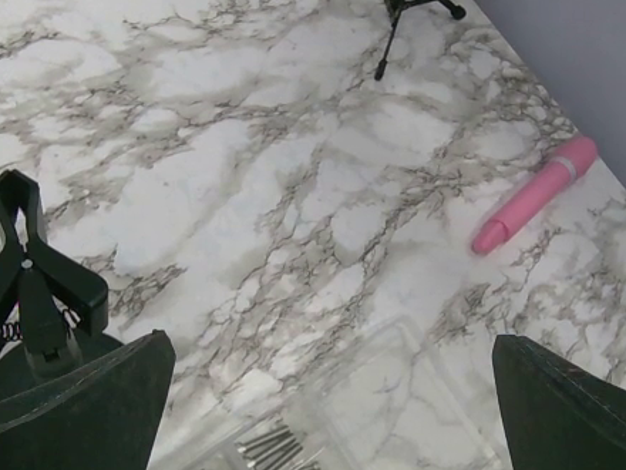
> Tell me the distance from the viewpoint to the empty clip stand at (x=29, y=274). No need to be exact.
Approximately 22 cm.
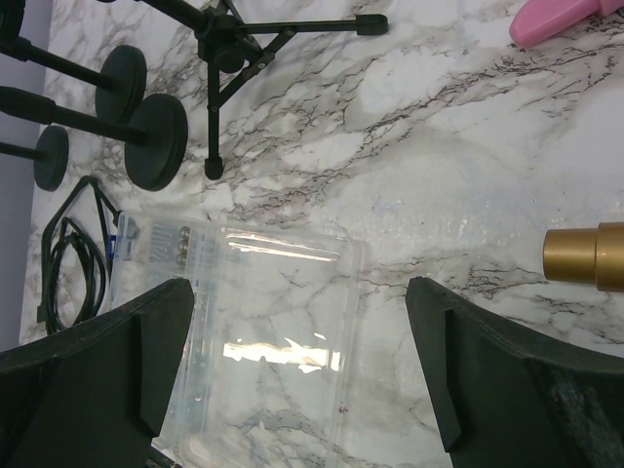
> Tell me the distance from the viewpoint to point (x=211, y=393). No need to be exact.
Approximately 35 cm.
